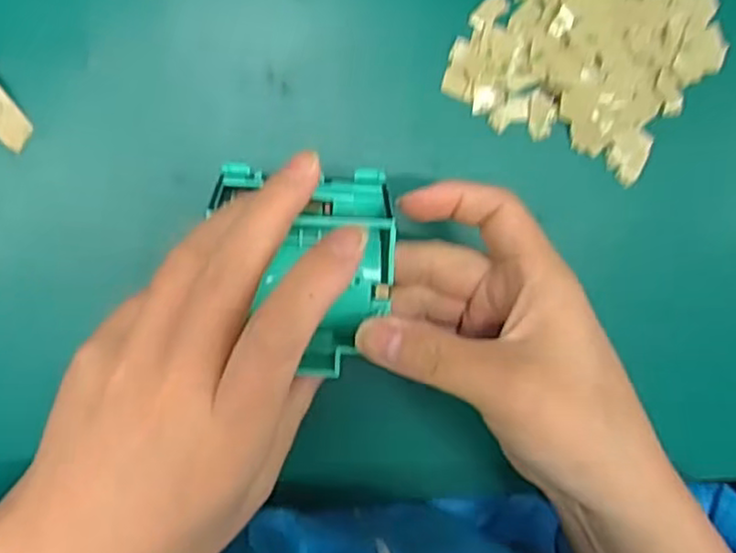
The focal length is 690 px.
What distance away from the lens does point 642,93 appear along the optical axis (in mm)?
351

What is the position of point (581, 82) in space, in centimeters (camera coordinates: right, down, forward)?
(10.5, -9.7, 33.9)

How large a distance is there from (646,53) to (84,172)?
0.28m

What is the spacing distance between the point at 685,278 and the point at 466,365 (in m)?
0.39

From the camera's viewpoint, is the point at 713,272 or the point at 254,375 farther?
the point at 713,272

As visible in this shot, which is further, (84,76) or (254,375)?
(84,76)

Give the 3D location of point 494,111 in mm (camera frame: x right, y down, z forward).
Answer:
(63, -84, 342)

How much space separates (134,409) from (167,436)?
0.54 inches

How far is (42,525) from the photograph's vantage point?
0.23 meters

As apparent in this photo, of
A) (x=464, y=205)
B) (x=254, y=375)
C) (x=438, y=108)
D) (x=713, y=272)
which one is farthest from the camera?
(x=713, y=272)

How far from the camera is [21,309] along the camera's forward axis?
313 millimetres

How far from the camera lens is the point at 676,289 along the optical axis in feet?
1.96

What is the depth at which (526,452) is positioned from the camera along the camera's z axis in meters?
0.27

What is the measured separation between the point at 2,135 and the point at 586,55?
11.07 inches

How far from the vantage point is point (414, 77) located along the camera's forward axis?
0.33 metres

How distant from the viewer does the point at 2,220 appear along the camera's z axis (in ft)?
1.00

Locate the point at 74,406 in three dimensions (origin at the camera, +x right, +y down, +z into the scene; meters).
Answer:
(-0.099, 0.043, 0.231)

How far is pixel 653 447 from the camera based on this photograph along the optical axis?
0.29 metres

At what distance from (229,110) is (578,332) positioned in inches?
7.16

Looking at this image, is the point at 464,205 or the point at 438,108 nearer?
the point at 464,205

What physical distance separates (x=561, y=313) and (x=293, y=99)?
0.506 ft

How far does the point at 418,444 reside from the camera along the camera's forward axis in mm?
390

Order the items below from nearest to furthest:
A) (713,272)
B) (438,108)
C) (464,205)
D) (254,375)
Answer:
(254,375) → (464,205) → (438,108) → (713,272)
